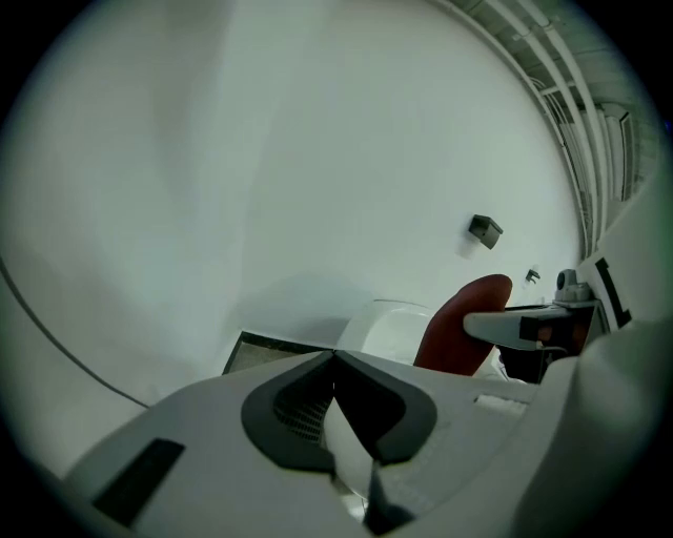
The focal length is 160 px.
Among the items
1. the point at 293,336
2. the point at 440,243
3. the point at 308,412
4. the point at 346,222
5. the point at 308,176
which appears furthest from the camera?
the point at 293,336

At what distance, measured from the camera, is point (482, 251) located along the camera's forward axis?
781 mm

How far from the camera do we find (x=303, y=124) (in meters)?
0.472

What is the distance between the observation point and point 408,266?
757 mm

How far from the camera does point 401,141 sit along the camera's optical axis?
20.80 inches

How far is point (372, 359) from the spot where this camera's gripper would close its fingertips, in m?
0.025

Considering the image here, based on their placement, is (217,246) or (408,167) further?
(408,167)

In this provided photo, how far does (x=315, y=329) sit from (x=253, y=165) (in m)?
0.823

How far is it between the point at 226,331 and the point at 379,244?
81.4cm

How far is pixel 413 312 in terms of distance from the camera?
49.7 cm

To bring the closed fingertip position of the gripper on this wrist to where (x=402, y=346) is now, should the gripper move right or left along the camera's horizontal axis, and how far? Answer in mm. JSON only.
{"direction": "right", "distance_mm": 225}

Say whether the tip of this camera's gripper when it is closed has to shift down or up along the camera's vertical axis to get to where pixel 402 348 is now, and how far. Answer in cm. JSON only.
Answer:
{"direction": "down", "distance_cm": 22.3}

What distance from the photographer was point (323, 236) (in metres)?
0.659

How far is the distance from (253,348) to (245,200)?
794 mm

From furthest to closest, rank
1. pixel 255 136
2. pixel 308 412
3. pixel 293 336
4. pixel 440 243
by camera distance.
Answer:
pixel 293 336 > pixel 440 243 > pixel 255 136 > pixel 308 412

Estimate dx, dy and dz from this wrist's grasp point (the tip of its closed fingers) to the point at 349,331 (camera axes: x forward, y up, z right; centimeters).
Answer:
(43.4, -16.5, 4.1)

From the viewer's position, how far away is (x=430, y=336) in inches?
6.24

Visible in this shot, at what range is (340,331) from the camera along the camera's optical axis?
2.841 feet

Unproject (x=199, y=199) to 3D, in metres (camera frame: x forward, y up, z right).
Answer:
(0.286, 0.169, -0.322)

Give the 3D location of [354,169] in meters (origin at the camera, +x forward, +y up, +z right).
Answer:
(0.566, 0.402, 0.075)

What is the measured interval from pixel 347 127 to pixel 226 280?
30.34 inches

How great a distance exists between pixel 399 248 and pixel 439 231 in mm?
238

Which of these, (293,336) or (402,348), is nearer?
(402,348)

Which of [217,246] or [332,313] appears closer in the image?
[217,246]

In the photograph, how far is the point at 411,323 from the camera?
0.498 metres

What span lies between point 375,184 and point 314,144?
290mm

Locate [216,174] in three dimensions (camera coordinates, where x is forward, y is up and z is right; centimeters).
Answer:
(31.1, 24.5, -30.6)
